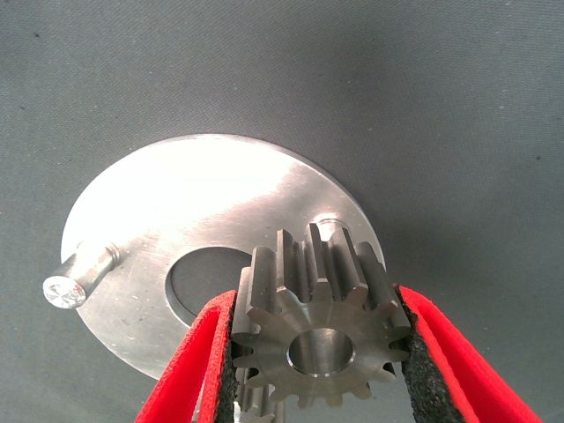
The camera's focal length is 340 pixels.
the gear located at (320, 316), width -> ~4.1 centimetres
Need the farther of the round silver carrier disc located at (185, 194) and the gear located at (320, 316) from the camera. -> the round silver carrier disc
